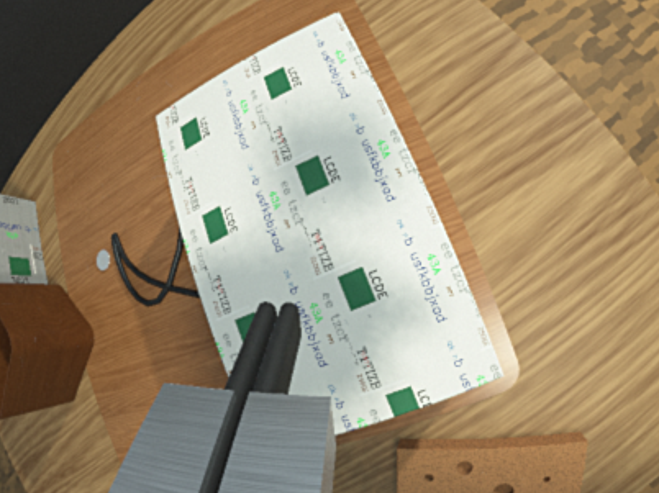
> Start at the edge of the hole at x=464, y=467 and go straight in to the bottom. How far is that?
5mm.
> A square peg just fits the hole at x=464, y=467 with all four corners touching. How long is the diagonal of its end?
12mm.
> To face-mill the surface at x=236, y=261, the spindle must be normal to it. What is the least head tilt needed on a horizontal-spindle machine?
90°.
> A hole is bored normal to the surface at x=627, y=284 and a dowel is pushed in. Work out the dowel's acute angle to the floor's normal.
0°.
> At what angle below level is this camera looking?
72°.
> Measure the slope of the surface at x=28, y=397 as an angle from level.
90°.
